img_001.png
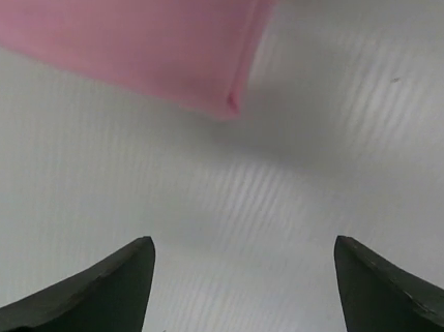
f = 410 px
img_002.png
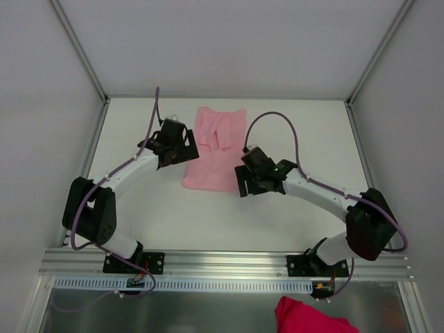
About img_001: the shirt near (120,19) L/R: left
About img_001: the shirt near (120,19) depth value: 188 millimeters
